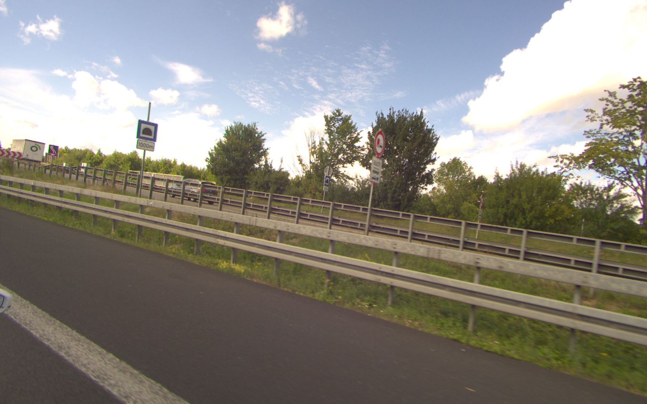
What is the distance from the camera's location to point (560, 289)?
717cm

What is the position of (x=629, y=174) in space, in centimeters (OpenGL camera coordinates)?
(1781, 203, -1944)

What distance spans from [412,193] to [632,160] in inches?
508

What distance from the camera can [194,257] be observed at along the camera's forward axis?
8097mm

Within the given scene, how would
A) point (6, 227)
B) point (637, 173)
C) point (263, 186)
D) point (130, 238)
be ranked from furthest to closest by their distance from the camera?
point (263, 186), point (637, 173), point (130, 238), point (6, 227)

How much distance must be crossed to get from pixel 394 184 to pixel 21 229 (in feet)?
72.4

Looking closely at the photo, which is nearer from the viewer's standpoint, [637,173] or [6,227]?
[6,227]

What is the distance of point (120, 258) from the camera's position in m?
6.84

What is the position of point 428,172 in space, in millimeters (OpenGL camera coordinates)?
(8204, 2957, -26286)

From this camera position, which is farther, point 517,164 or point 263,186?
point 263,186

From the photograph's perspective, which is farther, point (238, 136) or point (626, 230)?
point (238, 136)

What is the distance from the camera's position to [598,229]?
20.1m

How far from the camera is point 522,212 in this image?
70.2ft

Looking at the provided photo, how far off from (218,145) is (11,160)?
1800 centimetres

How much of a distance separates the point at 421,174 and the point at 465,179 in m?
29.5

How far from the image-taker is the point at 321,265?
20.5 feet

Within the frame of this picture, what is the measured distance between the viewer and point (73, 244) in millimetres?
7668

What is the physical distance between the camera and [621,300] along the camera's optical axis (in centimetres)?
664

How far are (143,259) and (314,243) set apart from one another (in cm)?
468

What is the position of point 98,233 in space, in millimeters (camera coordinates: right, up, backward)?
(-6840, -654, -10035)

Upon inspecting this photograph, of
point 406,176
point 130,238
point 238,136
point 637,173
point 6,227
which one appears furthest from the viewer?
point 238,136

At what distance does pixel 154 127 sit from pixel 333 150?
642 inches

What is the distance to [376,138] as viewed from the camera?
9545mm
